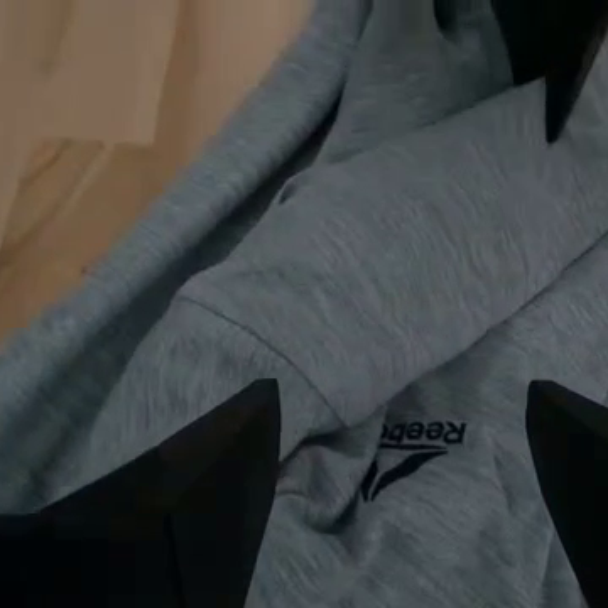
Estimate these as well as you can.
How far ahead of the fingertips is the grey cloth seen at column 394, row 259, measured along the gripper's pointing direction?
About 7.1 centimetres.
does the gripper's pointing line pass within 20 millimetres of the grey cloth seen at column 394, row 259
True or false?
True.
